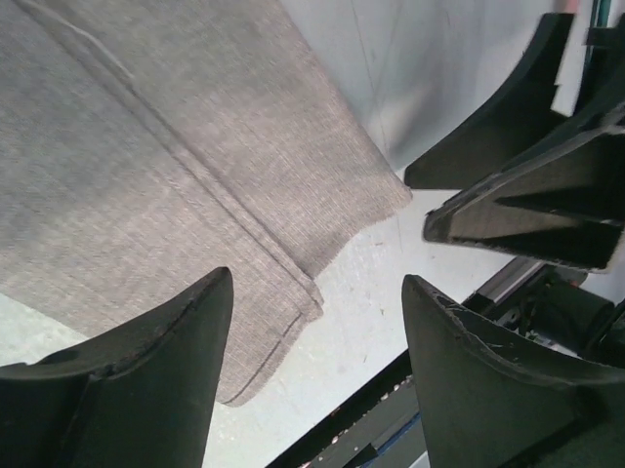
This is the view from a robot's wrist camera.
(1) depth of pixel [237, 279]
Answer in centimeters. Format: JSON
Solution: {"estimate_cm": 21.9}
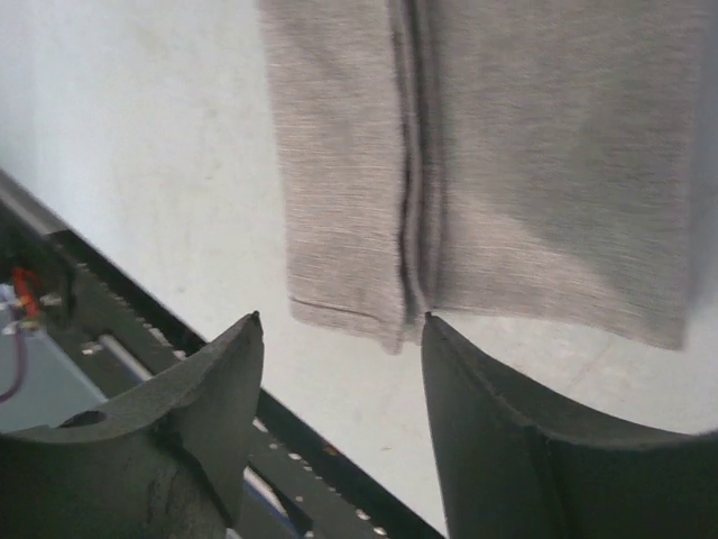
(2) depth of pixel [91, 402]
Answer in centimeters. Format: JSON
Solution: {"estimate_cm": 44.9}
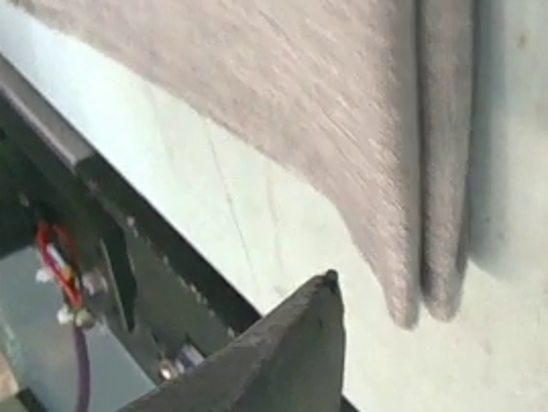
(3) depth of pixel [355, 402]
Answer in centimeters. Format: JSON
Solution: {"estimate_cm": 28.5}
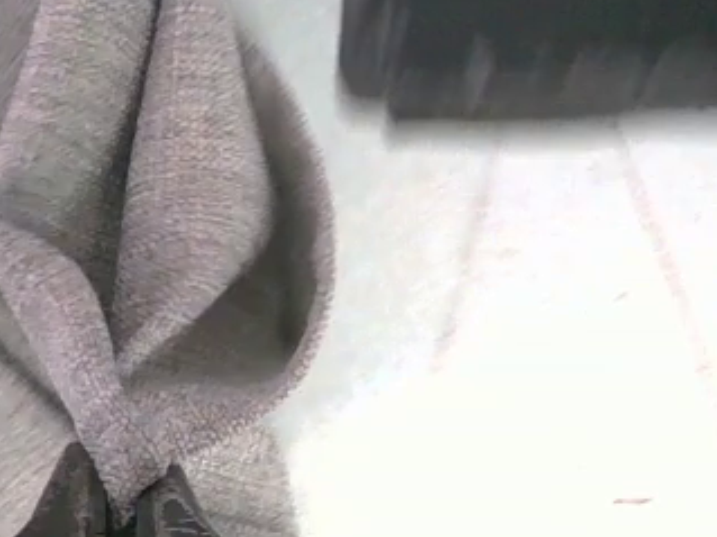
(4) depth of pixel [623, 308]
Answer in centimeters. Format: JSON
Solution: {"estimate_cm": 18.2}
